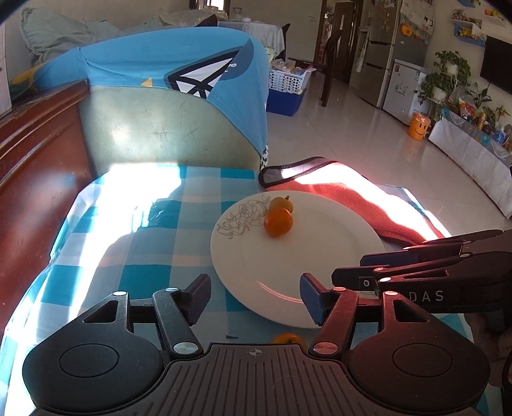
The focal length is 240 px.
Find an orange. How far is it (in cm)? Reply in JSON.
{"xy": [278, 223], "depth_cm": 26.9}
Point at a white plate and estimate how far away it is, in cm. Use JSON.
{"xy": [260, 268], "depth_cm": 24.3}
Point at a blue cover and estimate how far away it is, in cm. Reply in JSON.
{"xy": [221, 65], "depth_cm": 28.5}
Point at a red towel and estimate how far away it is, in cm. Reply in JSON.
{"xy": [393, 218], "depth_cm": 30.0}
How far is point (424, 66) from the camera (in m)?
1.888
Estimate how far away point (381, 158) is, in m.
1.360
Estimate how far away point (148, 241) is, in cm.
26.1
